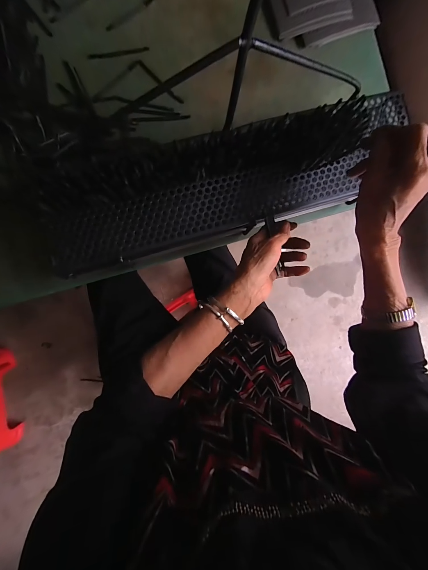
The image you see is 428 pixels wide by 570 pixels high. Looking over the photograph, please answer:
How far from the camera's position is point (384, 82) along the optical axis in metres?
0.488

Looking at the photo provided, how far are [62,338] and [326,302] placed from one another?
1.177 meters

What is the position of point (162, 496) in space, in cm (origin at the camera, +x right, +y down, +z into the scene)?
(-4.5, 18.5, 21.2)

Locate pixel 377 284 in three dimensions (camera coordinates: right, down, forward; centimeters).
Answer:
(22.0, -0.1, 32.4)

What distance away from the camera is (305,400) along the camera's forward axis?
1.391 feet

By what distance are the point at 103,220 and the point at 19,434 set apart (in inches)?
44.69

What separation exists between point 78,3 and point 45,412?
1.292 m

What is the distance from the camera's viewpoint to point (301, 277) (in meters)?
1.105

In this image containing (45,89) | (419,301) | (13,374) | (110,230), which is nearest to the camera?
(110,230)

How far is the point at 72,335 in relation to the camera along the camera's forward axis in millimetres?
1031

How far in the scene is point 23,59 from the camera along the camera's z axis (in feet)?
1.345

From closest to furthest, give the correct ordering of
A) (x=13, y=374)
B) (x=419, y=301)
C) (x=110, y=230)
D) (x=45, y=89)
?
1. (x=110, y=230)
2. (x=45, y=89)
3. (x=13, y=374)
4. (x=419, y=301)

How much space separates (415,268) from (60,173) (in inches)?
58.29

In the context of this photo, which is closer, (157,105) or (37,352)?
(157,105)

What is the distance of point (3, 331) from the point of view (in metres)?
0.926

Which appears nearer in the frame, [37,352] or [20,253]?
[20,253]

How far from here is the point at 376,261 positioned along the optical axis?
309 millimetres

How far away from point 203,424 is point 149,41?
64.0cm

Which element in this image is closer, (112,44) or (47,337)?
(112,44)

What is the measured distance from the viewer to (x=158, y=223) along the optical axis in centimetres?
36.2

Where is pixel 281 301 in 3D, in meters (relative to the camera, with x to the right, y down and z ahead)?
(0.299, 0.073, 1.070)

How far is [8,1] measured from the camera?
0.404 meters

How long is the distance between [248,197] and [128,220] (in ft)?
0.610
